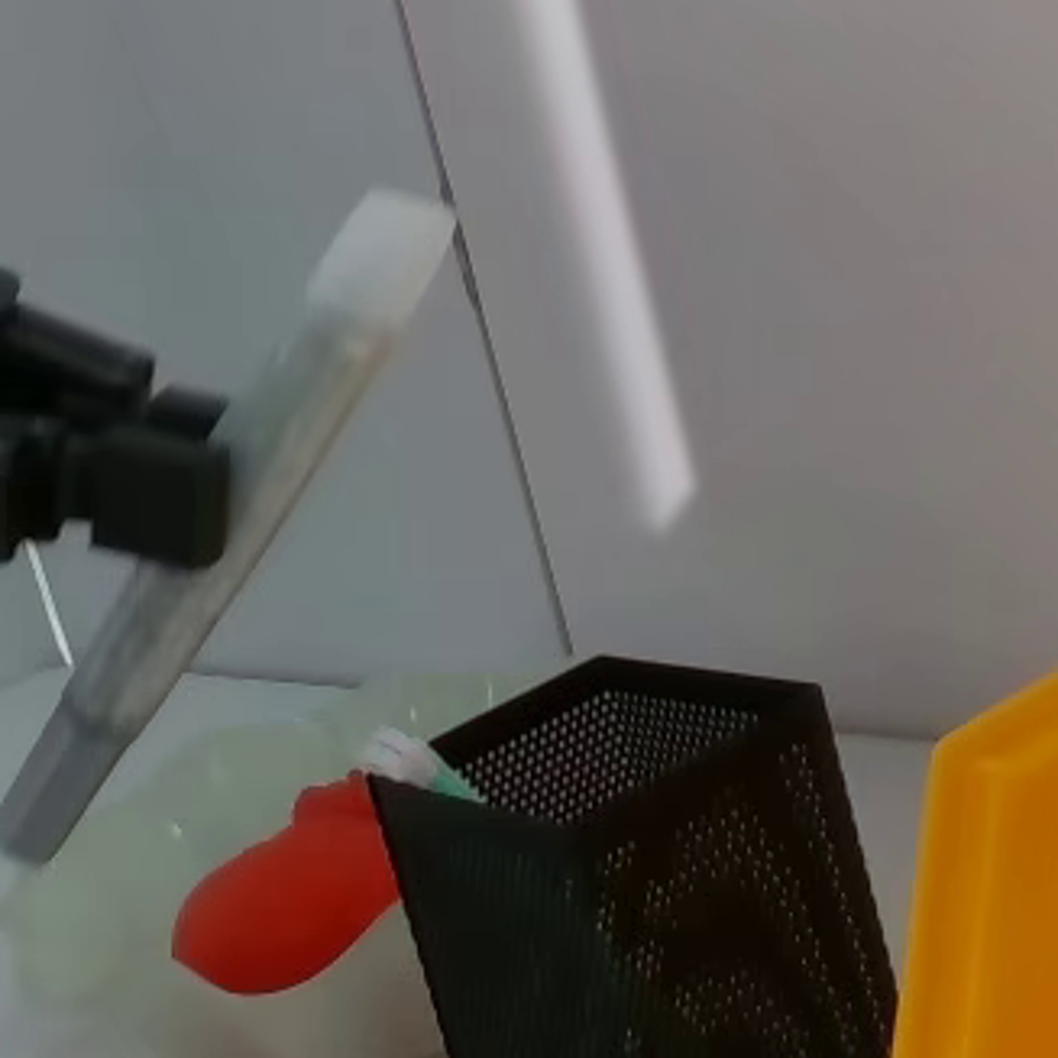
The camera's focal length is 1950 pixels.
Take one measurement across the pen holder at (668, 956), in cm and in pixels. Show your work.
Physical size ≈ 9.8 cm
Edge pixels: (444, 1039), (877, 918)
Size in the image = √((877 - 444)² + (1039 - 918)²) = 450 px
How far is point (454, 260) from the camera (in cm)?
73.9
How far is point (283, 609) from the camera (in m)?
0.912
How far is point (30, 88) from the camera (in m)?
0.923
